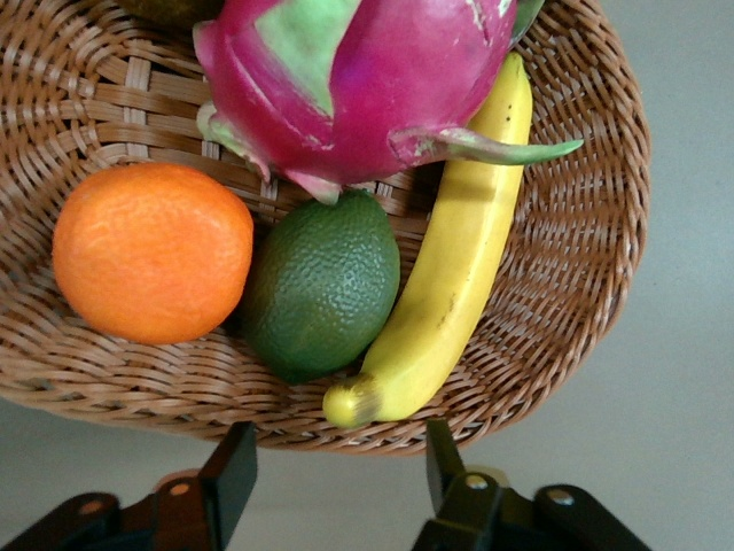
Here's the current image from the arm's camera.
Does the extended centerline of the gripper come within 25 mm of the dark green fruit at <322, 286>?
no
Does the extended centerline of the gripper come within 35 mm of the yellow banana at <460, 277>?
no
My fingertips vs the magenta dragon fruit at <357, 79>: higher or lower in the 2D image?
In the 2D image, the fingertips appear lower than the magenta dragon fruit at <357, 79>.
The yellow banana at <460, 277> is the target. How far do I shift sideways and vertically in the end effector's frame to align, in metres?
To line the gripper up with the yellow banana at <460, 277> in its own frame, it should move 0.054 m right and 0.054 m up.
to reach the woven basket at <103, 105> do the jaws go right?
no
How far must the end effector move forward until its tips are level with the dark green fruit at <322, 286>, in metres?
0.014 m forward.
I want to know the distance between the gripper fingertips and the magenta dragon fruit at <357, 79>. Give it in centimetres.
Around 12.3 cm to the magenta dragon fruit at <357, 79>.
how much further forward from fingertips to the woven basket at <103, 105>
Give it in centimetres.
4.6 cm more.
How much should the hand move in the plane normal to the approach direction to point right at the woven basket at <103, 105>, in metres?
To line the gripper up with the woven basket at <103, 105> in its own frame, it should move 0.106 m left and 0.131 m up.
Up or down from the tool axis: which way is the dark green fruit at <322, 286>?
In the end effector's frame, the vertical direction toward the dark green fruit at <322, 286> is up.
